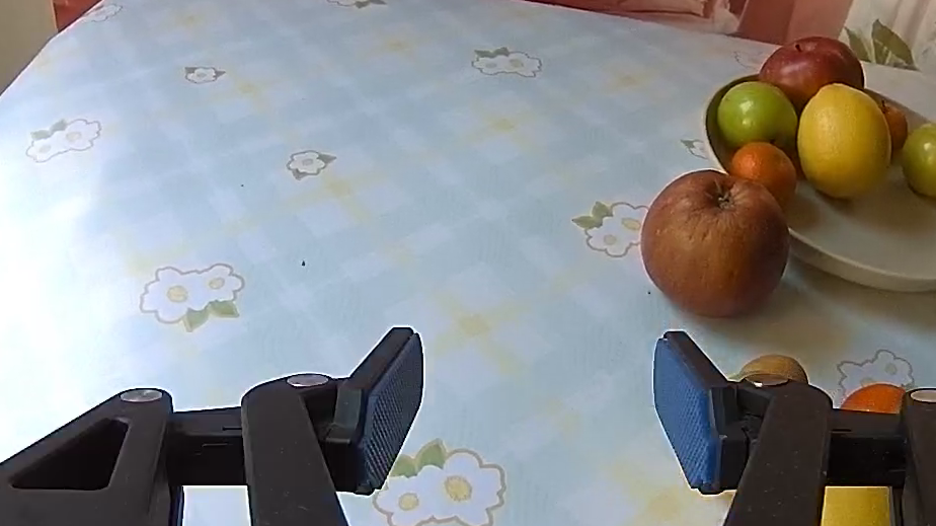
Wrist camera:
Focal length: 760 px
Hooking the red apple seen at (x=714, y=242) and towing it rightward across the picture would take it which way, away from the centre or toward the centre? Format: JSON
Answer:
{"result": "away from the centre"}
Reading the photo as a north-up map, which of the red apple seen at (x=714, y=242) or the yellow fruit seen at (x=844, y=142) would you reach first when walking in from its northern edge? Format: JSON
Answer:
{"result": "the yellow fruit"}
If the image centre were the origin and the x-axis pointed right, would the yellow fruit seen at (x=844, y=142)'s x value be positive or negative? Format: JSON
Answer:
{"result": "positive"}
